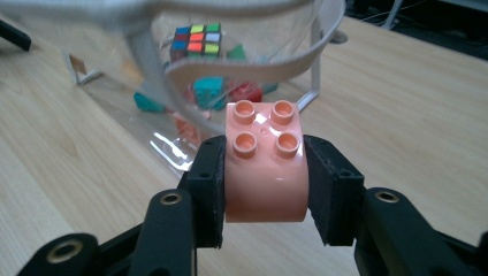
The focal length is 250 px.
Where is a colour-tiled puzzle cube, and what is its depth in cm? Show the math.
Position in the image: (197, 38)
Edge pixels: (171, 44), (220, 39)
Size in the image = √((220 − 171)² + (44 − 39)²) = 49 px
Actual size ≈ 5.6 cm
Distance = focal length × actual size / size in the image = 250 × 5.6 / 49 = 28.6 cm
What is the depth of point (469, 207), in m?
0.224
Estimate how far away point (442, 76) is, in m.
0.347
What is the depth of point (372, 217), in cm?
6.2
